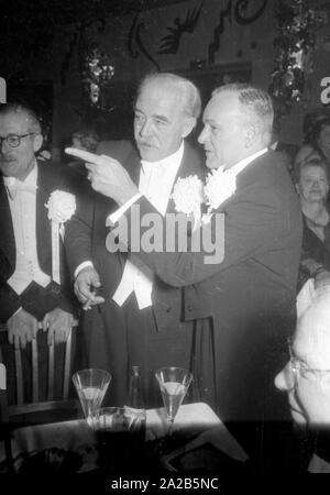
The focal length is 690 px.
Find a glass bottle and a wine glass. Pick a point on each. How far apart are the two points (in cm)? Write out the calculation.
Glass bottle: pixel (136, 397), depth ≈ 148.7 cm
Wine glass: pixel (173, 389), depth ≈ 151.2 cm
Gap across the image ≈ 7.9 cm
Depth gap = 151.2 - 148.7 = 2.5 cm
Distance = √(gap across the image² + depth gap²) = √(7.9² + 2.5²) = 8.3 cm
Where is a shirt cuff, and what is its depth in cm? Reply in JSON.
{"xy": [121, 210], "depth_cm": 172.6}
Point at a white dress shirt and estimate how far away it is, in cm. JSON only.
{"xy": [158, 198], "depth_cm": 208.0}
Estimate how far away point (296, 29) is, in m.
2.140
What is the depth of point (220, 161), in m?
1.933
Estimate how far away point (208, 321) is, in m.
1.991
